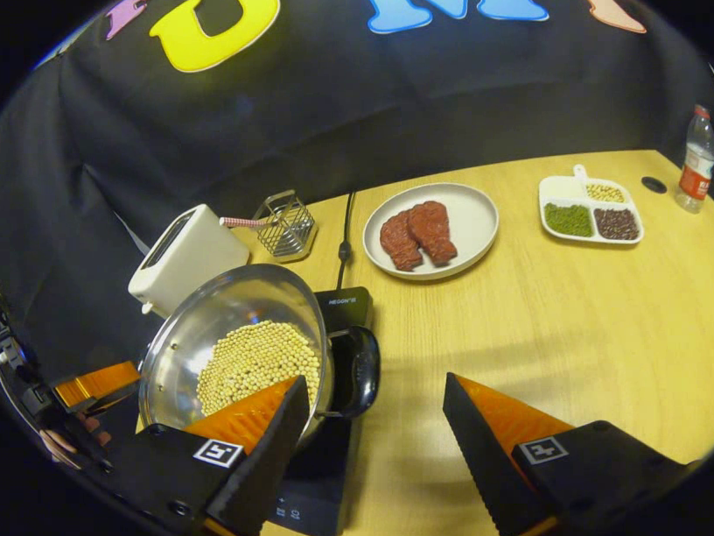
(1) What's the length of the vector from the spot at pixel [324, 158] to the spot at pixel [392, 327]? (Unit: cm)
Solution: 42.3
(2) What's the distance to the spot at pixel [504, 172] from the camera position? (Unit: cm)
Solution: 45.2
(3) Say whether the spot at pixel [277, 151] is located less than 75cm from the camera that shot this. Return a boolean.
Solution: true
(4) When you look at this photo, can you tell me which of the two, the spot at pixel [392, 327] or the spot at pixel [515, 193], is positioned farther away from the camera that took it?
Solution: spot at pixel [515, 193]
